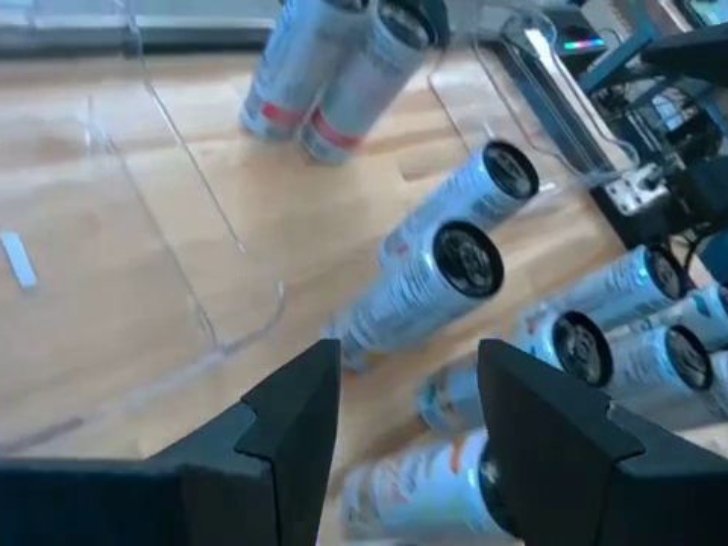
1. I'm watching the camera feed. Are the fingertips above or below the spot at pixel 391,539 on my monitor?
Above.
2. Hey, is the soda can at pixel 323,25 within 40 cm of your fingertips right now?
Yes.
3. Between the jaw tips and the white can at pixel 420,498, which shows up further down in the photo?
The white can at pixel 420,498.
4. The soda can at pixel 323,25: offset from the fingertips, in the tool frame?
Left by 4.6 cm / up by 10.6 cm / forward by 29.9 cm.
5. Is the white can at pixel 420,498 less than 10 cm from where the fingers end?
No.
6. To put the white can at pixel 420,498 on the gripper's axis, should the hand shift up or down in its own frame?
Down.
